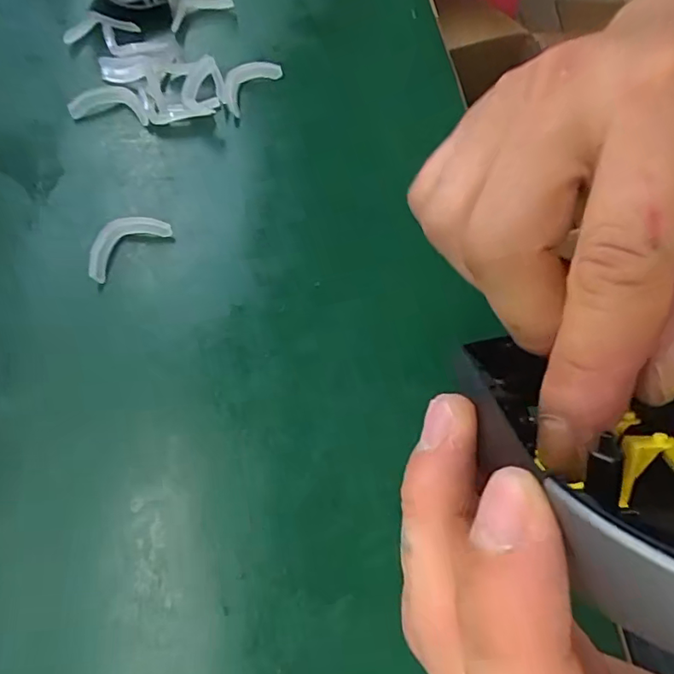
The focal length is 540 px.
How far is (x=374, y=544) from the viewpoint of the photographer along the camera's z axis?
22.5 centimetres

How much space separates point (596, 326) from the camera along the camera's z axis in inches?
4.98

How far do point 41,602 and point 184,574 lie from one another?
2.219ft

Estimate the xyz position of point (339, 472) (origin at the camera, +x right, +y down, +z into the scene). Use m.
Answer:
(0.001, 0.059, 0.238)

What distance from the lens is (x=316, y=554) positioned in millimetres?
224

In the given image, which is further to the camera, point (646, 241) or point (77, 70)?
point (77, 70)

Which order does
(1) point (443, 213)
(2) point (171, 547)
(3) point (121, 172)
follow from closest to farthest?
(1) point (443, 213)
(2) point (171, 547)
(3) point (121, 172)

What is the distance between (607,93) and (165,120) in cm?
25.7

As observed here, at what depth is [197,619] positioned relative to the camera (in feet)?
0.69

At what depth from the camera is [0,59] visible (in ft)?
1.12

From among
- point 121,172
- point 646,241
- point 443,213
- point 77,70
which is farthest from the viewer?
point 77,70

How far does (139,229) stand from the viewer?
283 millimetres

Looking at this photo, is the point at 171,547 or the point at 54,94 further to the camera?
the point at 54,94

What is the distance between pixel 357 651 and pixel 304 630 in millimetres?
22

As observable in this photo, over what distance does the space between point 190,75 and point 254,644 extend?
0.31 m

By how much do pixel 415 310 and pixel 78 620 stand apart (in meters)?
0.74

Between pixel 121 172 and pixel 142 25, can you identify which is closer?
pixel 121 172

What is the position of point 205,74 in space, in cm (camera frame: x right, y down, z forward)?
(-8.1, -16.0, 33.1)

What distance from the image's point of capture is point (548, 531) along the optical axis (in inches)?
3.47

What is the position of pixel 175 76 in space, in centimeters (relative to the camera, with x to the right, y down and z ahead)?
(-10.1, -16.2, 33.8)

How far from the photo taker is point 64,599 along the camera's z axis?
0.75 m

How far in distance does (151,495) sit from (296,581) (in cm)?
7.1

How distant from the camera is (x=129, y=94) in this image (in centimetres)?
32.2
